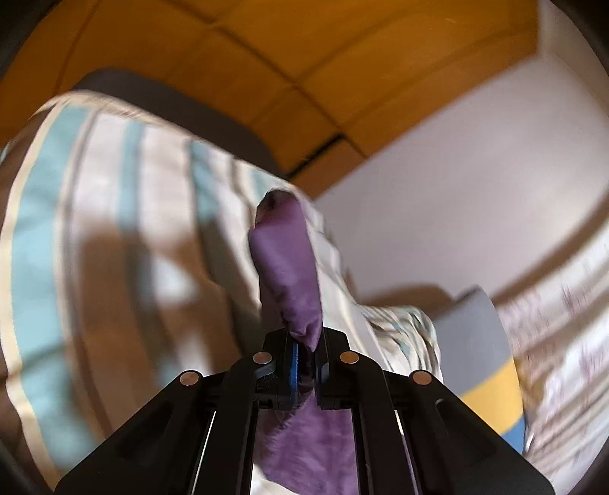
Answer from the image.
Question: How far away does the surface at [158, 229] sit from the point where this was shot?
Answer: ~191 mm.

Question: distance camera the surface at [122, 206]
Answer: ~165 mm.

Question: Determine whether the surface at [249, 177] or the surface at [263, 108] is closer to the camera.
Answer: The surface at [249, 177].

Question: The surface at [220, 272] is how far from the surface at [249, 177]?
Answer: ~204 mm.

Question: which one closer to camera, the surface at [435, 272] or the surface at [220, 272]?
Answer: The surface at [220, 272].

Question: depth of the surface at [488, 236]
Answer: ~952 mm.

